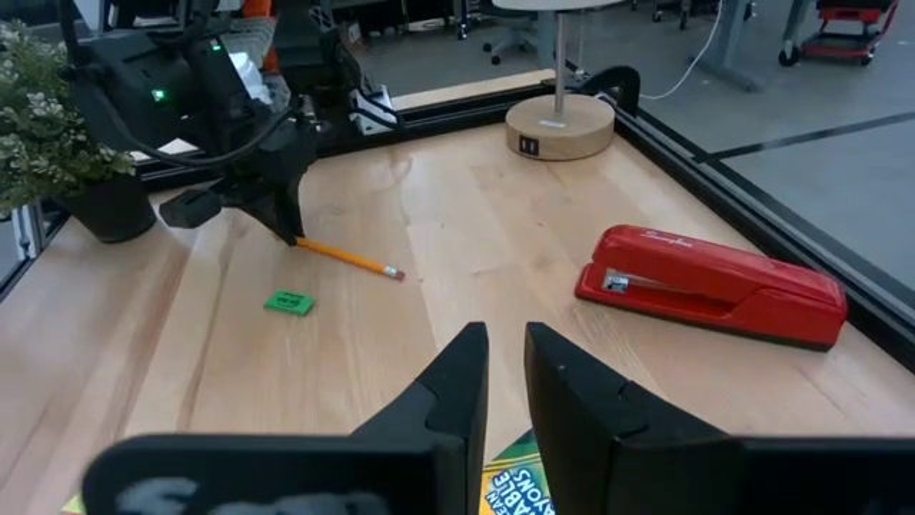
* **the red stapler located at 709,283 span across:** 2.4 inches.
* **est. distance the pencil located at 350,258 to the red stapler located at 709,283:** 12.4 inches.
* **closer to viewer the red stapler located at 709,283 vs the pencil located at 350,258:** The red stapler.
